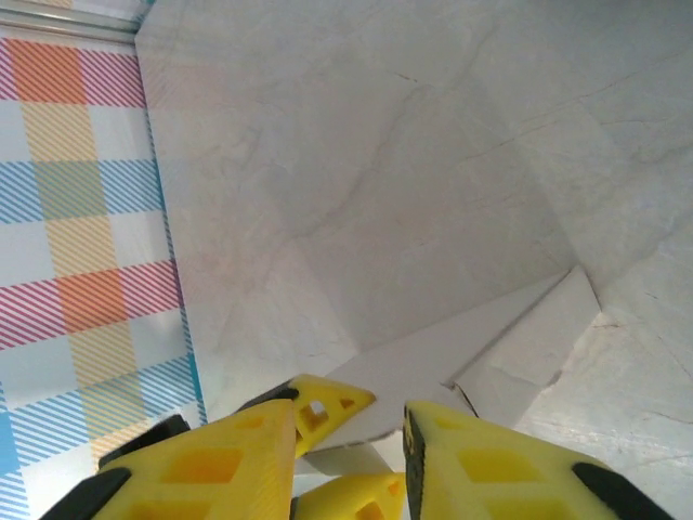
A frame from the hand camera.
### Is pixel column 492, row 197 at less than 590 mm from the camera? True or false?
True

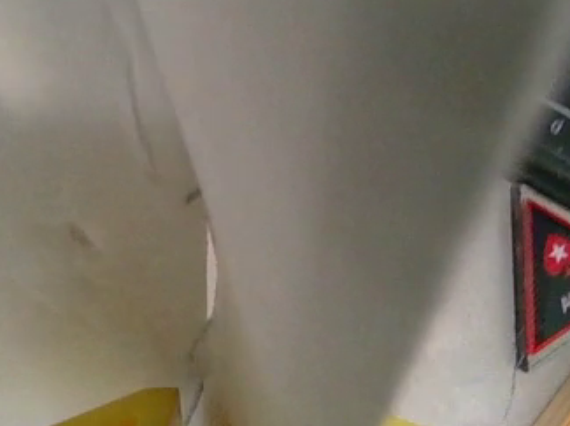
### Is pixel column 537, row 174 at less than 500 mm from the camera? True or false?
True

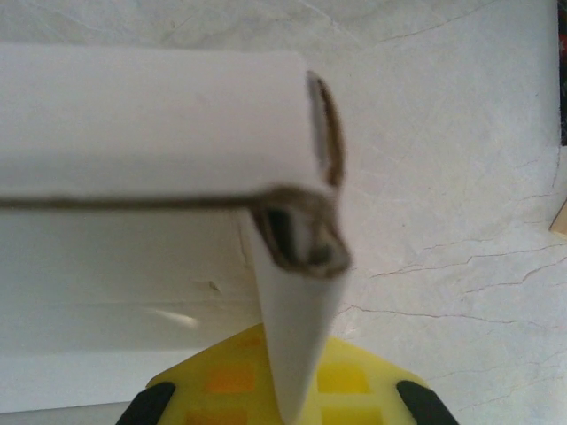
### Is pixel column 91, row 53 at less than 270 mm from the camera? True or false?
True

